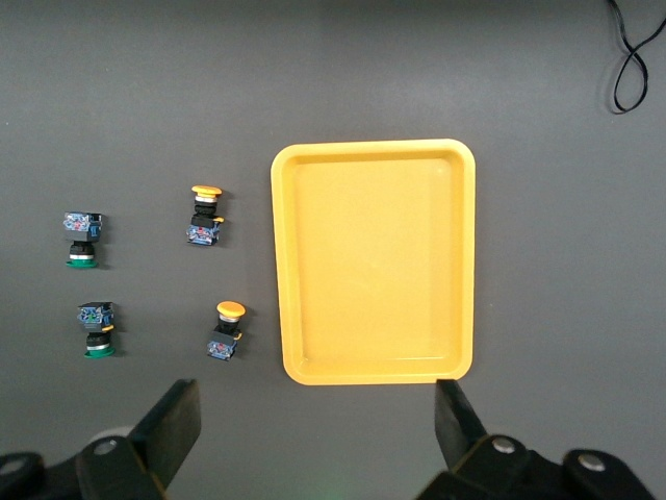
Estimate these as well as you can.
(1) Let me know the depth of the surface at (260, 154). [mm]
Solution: 556 mm
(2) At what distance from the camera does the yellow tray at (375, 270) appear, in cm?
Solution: 57.0 cm
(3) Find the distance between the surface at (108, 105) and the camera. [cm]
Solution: 55.6 cm
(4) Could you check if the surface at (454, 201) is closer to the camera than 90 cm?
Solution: yes
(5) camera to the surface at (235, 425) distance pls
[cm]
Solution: 62.6 cm
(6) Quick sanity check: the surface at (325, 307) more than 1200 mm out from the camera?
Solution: no
